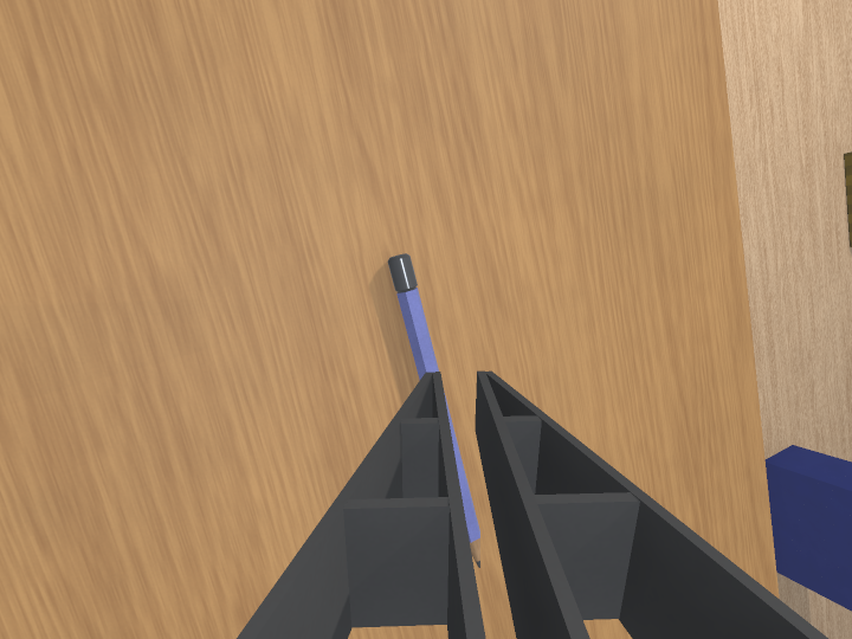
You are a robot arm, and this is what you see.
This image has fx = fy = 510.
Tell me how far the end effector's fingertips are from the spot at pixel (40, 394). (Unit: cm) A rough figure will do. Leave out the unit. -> 11
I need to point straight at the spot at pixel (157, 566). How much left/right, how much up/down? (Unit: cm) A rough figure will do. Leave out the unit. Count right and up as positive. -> (-8, -7)
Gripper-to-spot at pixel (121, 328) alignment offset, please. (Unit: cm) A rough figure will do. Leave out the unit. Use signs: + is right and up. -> (-9, 0)
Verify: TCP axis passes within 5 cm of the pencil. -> yep
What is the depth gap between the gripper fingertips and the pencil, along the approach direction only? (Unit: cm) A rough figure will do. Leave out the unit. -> 6
